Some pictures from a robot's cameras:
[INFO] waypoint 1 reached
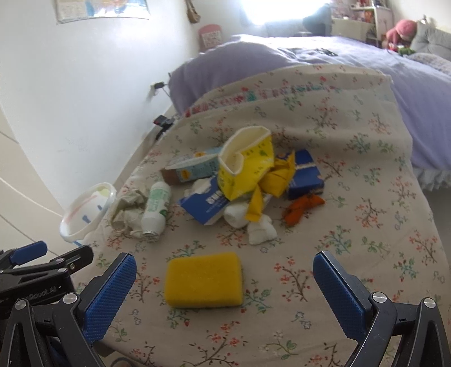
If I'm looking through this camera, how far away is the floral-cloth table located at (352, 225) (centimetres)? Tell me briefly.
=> 24.3cm from the camera.
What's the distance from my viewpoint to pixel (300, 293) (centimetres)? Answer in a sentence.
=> It's about 19.3cm away.
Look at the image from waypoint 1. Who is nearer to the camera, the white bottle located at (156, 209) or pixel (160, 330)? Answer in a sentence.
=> Pixel (160, 330) is the nearer one.
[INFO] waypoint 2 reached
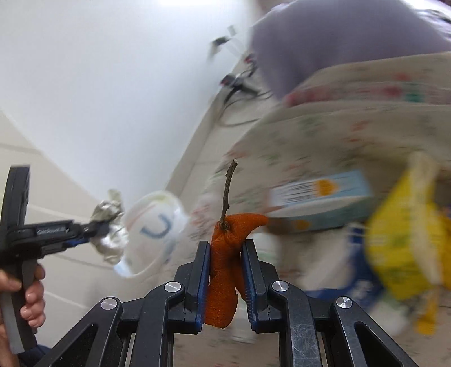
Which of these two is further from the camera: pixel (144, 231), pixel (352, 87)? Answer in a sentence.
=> Pixel (144, 231) is farther.
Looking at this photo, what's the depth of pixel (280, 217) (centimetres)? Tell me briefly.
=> 19.3cm.
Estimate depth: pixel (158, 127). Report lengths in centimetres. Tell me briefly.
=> Maybe 71.7cm.
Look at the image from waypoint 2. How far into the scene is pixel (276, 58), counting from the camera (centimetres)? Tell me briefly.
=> About 18.7cm.
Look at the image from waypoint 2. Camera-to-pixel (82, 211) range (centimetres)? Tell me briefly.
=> Looks like 35.0cm.
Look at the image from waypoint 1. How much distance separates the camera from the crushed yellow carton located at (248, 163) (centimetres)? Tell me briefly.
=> Roughly 27.7cm from the viewpoint.
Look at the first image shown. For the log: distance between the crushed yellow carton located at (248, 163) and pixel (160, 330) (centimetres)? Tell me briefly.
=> 28.1cm or so.
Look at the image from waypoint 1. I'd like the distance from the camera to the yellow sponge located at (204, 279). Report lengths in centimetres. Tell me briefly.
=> Roughly 19.8cm.
